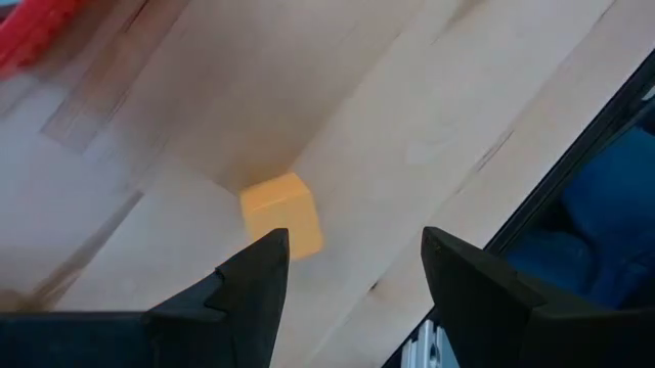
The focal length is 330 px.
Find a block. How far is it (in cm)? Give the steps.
Location: (278, 205)
Edges: (248, 231), (314, 209)
Apparent size = √((314 − 248)² + (231 − 209)²) = 70 px
True size ≈ 2.8 cm
Depth = focal length × true size ÷ apparent size = 330 × 2.8 ÷ 70 = 13.2 cm
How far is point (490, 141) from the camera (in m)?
0.20
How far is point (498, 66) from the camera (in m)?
0.18
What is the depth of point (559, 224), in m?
0.23
